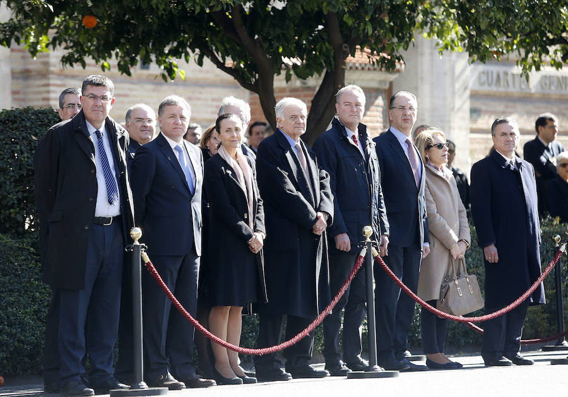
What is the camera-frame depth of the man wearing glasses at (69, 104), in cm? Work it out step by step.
Edges: (69, 87), (69, 119)
True span parallel to the image plane ≈ 25.2 cm
Span in pixels = 119 - 87 = 32 px
Focal length ≈ 2060 px
Depth = focal length * true span / span in pixels = 2060 * 25.2 / 32 = 1622.2 cm
